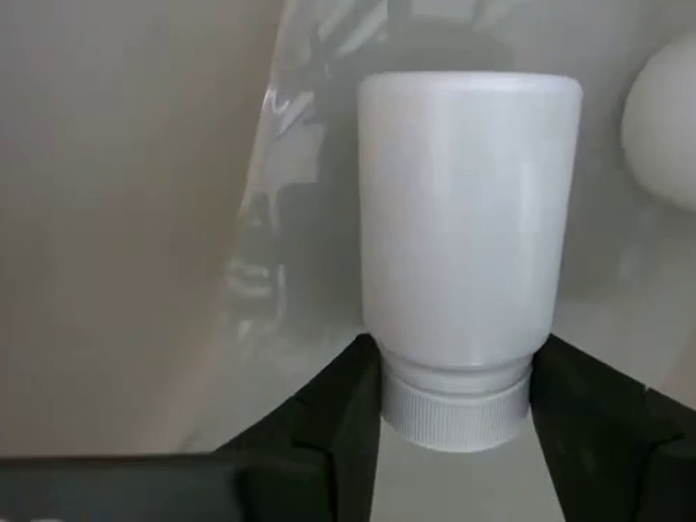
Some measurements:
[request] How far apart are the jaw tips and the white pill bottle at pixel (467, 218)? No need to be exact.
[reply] About 4 centimetres.
